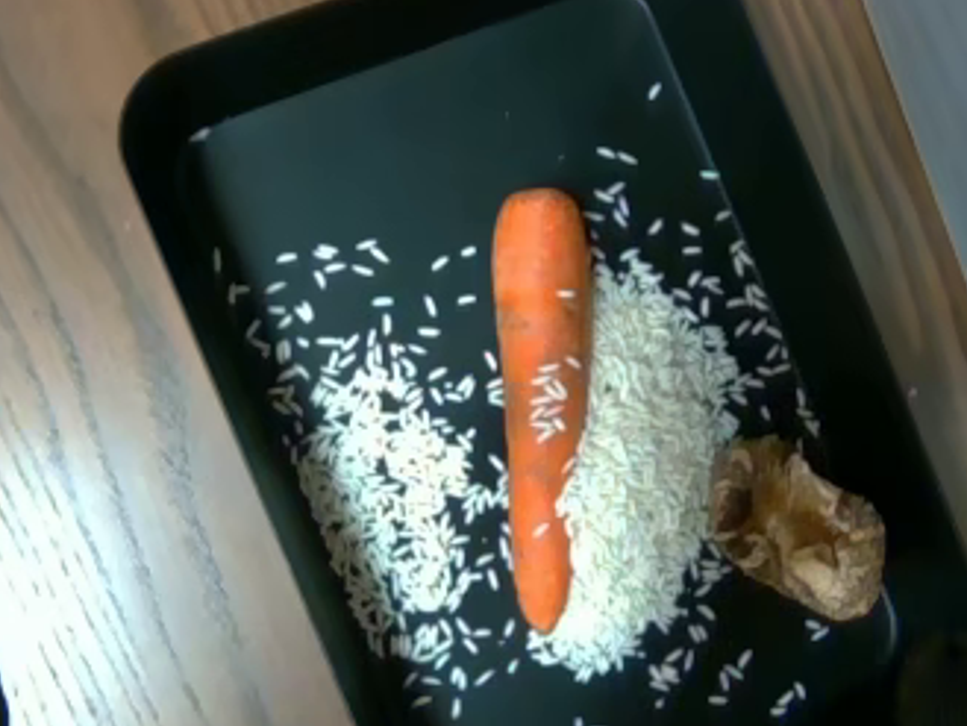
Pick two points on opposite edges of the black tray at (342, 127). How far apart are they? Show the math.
Physical size ≈ 19.7 cm
Opposite edges: (276, 526), (856, 289)
Size in pixels = √((856 - 276)² + (526 - 289)²) = 627 px
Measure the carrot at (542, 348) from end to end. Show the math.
Physical size ≈ 13.8 cm
Opposite edges: (542, 189), (542, 630)
Size in pixels = 630 - 189 = 441 px
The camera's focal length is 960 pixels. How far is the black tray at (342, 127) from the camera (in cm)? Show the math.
Distance = focal length · physical size / size in pixels = 960 · 19.7 / 627 = 30.2 cm
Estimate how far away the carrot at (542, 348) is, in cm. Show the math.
Distance = focal length · physical size / size in pixels = 960 · 13.8 / 441 = 30.0 cm
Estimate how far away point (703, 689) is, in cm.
31.4
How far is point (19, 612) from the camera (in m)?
0.291
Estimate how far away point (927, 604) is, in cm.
31.2
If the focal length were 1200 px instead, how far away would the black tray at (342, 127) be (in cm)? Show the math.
Distance = focal length · physical size / size in pixels = 1200 · 19.7 / 627 = 37.7 cm
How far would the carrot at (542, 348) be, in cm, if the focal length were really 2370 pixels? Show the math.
Distance = focal length · physical size / size in pixels = 2370 · 13.8 / 441 = 74.2 cm
